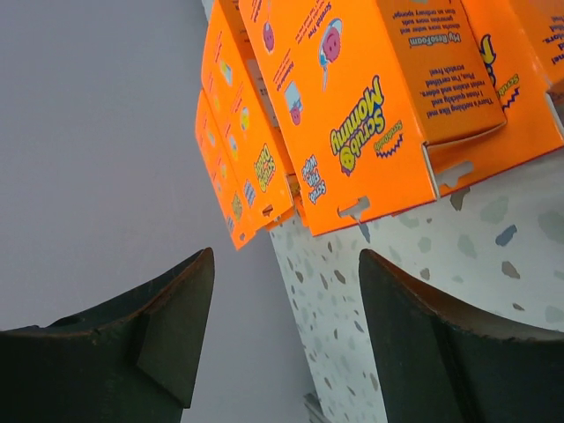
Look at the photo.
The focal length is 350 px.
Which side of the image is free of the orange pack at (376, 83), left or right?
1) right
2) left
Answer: 2
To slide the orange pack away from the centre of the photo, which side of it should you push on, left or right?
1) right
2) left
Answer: 2
